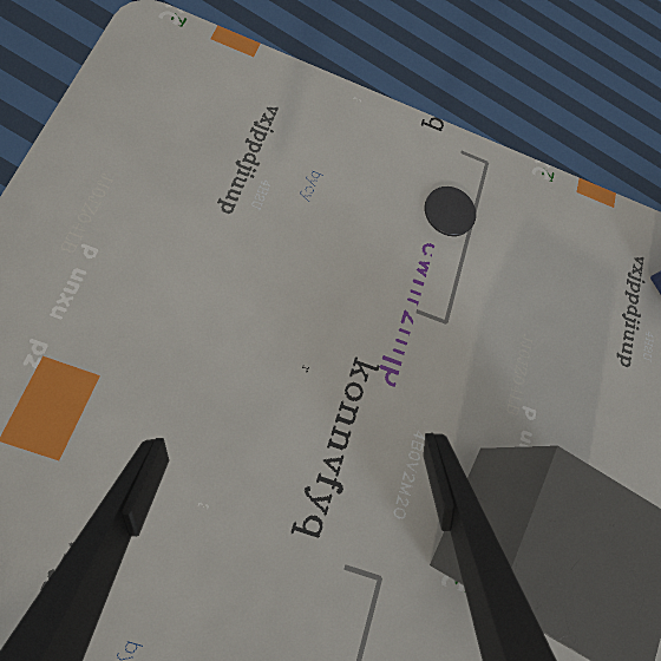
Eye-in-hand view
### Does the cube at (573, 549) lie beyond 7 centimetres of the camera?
yes

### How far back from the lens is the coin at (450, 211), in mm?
approx. 223 millimetres

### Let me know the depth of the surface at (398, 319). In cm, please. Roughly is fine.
approx. 21 centimetres

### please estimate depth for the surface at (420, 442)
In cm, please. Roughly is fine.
approx. 19 centimetres

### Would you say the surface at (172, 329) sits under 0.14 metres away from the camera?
no

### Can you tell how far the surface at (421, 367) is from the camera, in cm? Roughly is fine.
approx. 20 centimetres

